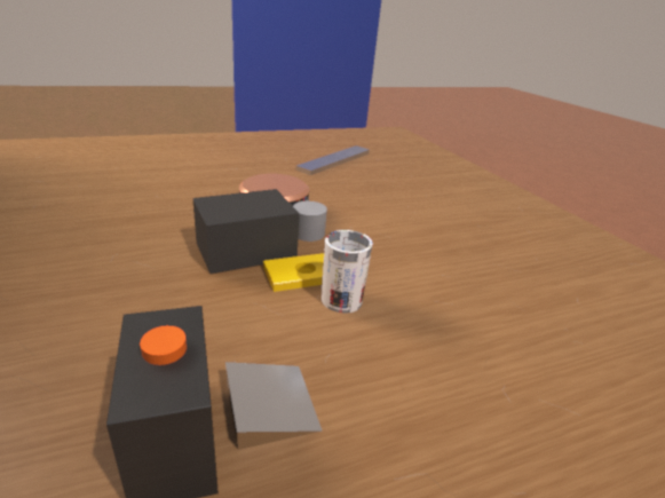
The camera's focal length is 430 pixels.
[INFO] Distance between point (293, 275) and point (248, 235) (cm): 5.7
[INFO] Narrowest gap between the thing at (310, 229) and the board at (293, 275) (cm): 4.1
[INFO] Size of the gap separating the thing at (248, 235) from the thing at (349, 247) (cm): 6.0
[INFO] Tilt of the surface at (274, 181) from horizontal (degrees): 0
